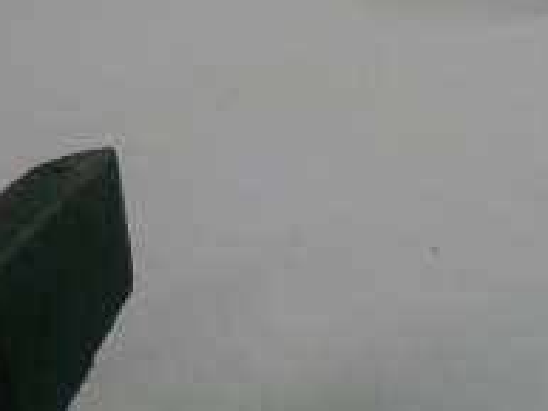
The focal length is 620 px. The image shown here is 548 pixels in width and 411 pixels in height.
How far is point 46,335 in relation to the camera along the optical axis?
81 millimetres

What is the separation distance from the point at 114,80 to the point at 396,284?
0.12 m

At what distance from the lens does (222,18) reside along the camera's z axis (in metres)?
0.26

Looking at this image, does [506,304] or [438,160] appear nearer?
[506,304]

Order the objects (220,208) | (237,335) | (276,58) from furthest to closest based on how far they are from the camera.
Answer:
(276,58) → (220,208) → (237,335)

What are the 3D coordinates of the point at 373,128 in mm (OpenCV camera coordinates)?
(35, -26, 210)

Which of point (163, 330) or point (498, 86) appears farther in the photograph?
point (498, 86)

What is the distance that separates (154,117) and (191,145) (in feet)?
0.06

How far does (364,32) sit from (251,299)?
0.477 feet

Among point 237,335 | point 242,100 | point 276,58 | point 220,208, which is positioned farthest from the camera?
point 276,58

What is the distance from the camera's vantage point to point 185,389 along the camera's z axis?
138 millimetres

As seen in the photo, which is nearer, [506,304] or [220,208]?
[506,304]

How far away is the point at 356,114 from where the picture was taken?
0.21 m

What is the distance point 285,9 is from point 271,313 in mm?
159

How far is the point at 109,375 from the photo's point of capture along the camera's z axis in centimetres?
14.1

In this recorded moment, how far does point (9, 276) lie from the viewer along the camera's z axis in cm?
7.3

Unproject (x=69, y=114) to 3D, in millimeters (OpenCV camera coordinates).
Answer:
(-65, -29, 208)

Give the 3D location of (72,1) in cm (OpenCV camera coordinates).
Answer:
(-8.1, -8.3, 26.1)

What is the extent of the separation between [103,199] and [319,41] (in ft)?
0.56

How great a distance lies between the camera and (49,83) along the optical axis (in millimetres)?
219

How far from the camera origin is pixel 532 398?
138 millimetres

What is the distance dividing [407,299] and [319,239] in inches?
1.19

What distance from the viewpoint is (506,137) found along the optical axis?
210 millimetres
